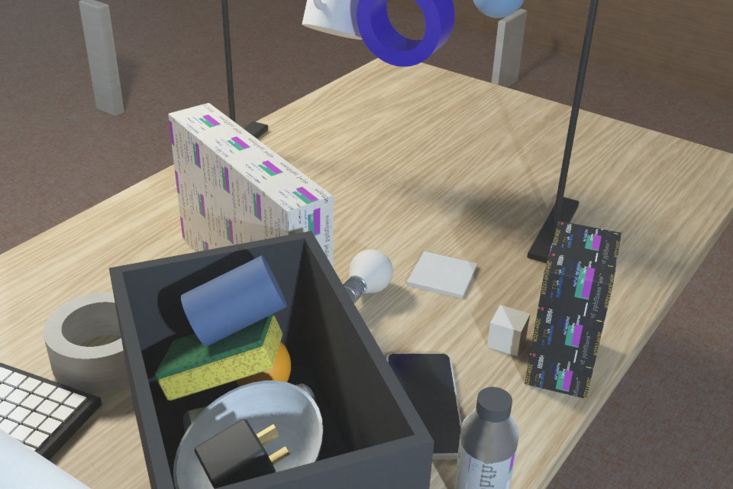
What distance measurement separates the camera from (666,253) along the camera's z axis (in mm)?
1155

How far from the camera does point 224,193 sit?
987 millimetres

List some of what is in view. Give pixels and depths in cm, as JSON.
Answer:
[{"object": "cylinder", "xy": [233, 301], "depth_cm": 77.0}]

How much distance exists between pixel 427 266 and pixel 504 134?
418 mm

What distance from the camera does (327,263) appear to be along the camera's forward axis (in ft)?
2.706

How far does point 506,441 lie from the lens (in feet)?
2.433

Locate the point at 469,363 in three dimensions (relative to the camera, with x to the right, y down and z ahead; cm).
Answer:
(11.5, 13.3, 96.4)

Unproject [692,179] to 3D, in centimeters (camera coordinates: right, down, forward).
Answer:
(50.1, -10.0, 132.3)

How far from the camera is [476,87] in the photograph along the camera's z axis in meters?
1.587

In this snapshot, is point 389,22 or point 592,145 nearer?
point 389,22

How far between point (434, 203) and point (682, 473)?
3.349ft

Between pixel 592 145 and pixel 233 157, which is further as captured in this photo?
pixel 592 145

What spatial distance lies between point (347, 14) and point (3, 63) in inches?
115.43

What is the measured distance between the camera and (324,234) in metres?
0.919

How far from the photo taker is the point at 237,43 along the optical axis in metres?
3.854

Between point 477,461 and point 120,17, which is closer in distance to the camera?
point 477,461

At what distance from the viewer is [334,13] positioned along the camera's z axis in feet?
3.683

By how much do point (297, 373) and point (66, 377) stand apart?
243 millimetres
